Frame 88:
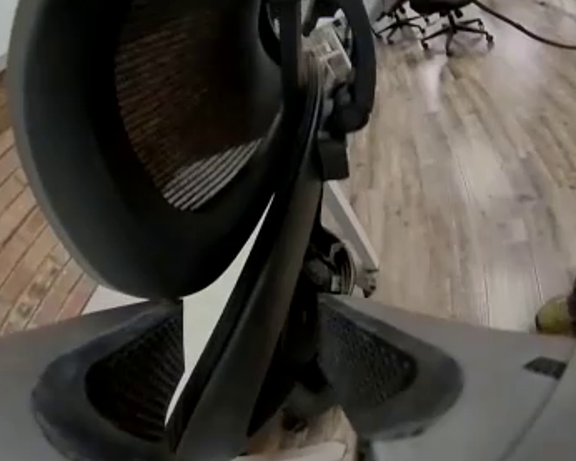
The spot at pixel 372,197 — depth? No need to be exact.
1.4 meters
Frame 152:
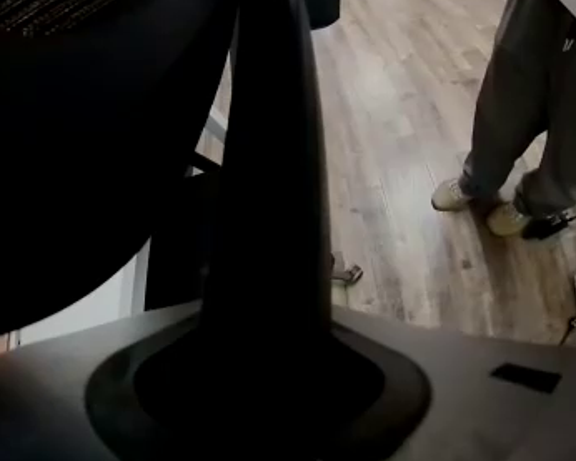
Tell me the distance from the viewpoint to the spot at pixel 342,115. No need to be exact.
1.2 meters
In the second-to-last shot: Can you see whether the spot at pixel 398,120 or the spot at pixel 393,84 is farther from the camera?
The spot at pixel 393,84
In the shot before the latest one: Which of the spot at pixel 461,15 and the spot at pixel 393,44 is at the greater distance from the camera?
The spot at pixel 393,44
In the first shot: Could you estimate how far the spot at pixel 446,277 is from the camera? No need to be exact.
1.0 meters
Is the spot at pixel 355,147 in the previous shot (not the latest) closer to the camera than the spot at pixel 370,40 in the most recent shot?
No
